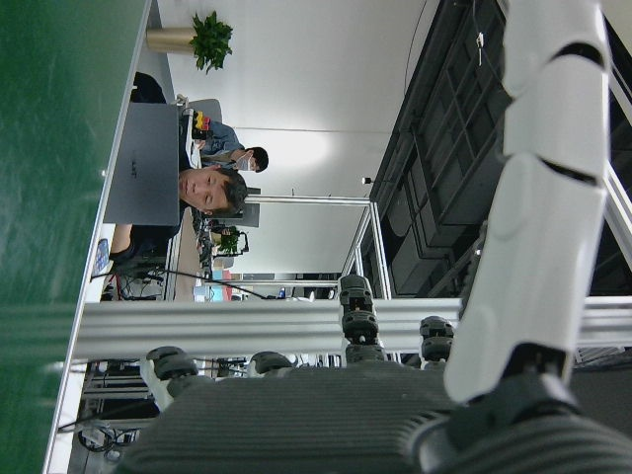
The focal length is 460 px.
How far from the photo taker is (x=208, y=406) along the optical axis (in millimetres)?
86

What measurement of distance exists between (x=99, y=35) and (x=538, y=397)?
1.533ft

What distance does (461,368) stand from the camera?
7.8cm

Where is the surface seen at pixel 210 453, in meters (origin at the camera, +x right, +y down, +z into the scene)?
(-0.018, 0.035, 0.076)

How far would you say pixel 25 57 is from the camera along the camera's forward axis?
0.887 ft

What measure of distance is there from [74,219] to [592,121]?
36.9 centimetres

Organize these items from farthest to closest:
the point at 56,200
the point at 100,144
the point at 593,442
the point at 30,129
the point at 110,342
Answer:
the point at 110,342 > the point at 100,144 > the point at 56,200 > the point at 30,129 > the point at 593,442

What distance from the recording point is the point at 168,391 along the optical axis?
17.1 centimetres

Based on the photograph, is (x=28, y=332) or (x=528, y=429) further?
(x=28, y=332)

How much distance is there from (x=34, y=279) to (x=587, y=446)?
1.027 ft

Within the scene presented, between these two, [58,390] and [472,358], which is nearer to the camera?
[472,358]

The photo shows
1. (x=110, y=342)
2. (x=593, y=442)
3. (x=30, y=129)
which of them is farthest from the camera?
(x=110, y=342)

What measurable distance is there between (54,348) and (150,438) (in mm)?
300

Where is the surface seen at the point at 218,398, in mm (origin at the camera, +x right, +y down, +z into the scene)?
(-19, 30, 88)

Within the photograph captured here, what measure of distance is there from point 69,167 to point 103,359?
0.249 meters

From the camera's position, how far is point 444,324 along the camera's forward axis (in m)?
0.261

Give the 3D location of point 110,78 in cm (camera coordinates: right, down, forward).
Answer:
(-20.3, -15.8, 44.7)

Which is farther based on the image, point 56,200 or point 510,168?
point 56,200

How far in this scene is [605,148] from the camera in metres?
0.073

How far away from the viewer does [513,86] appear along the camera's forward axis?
0.084m

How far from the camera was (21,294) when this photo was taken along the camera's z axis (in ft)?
0.888

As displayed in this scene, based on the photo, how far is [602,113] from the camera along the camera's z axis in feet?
0.244

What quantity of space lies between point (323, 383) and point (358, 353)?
8.5 cm
